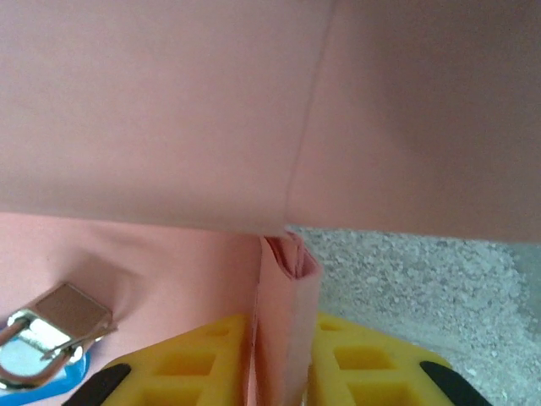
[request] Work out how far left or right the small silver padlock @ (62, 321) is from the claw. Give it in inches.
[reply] Best guess: 2.2 in left.
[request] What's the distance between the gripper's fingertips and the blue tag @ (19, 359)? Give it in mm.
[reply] About 67 mm straight-line.
